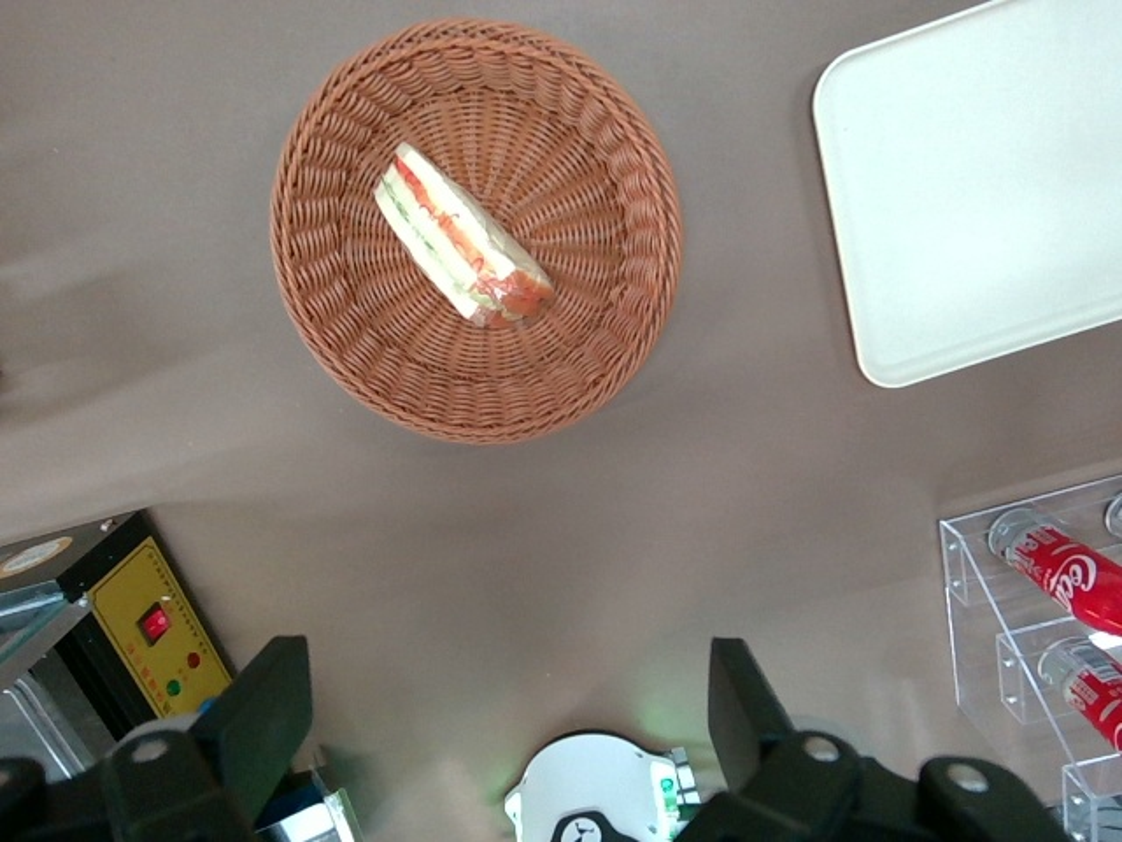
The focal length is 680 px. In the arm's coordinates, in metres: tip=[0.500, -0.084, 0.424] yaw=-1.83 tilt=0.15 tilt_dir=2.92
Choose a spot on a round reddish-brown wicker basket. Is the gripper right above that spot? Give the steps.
Round reddish-brown wicker basket: pixel (509, 109)
Where the gripper would land: (544, 338)
Gap right in the picture ≈ -0.022 m
Gap up in the picture ≈ 0.170 m
Picture right, in the arm's axes = (cos(yaw), sin(yaw)) = (cos(-1.83), sin(-1.83)) = (-0.256, -0.967)
Picture up, in the arm's axes = (-sin(yaw), cos(yaw)) = (0.967, -0.256)
Move = gap right · picture right + gap up · picture up = -0.022 · (-0.256, -0.967) + 0.170 · (0.967, -0.256) = (0.170, -0.022) m
Goal = tip + move = (0.500, -0.084) + (0.170, -0.022) = (0.670, -0.106) m
Distance to move = √(0.170² + (-0.022)²) = 0.171 m
Lined up (within 0.02 m)? 0.171 ≥ 0.02, so no
